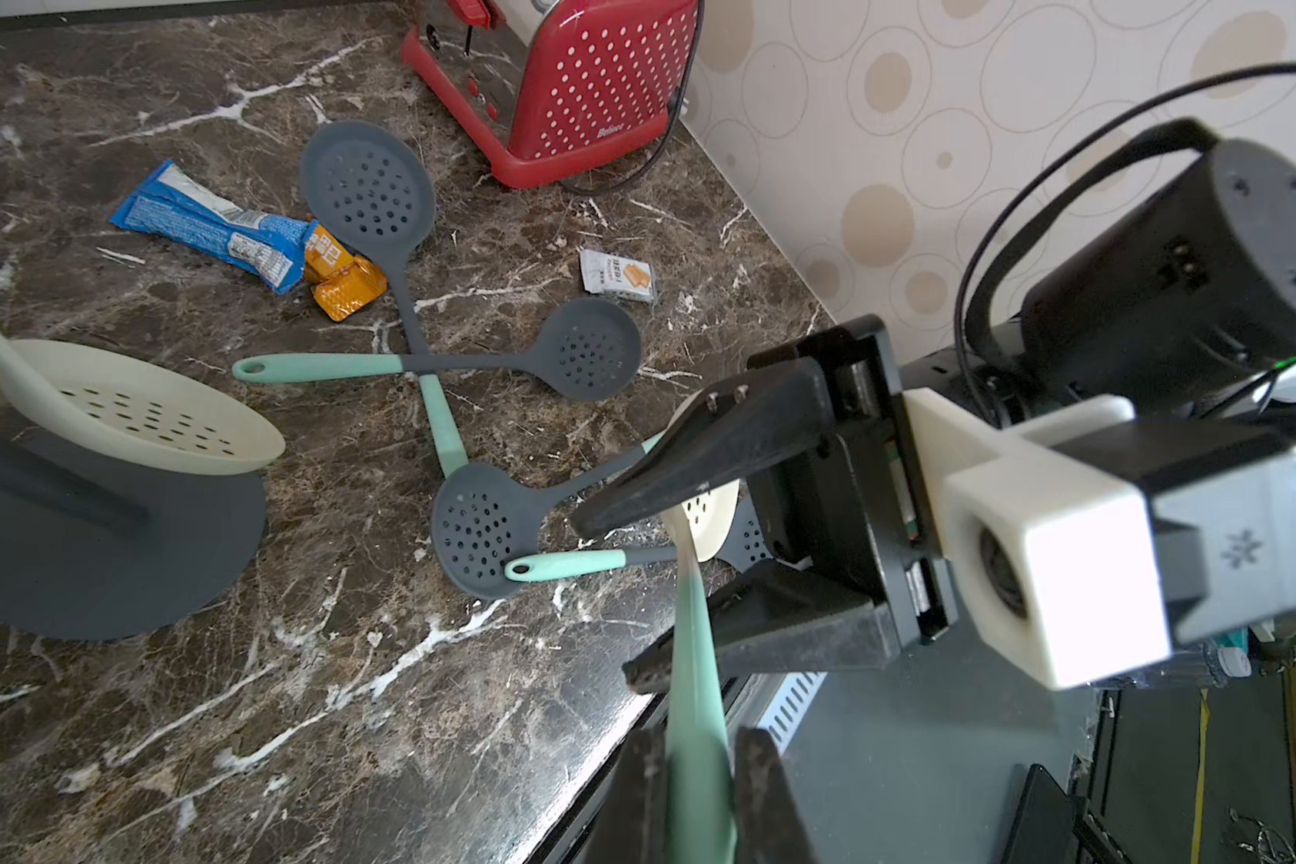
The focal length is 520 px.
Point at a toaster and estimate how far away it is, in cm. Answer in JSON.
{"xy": [556, 78], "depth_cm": 47.1}
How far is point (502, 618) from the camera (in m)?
0.424
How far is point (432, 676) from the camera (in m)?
0.388
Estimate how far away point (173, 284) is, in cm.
38.9
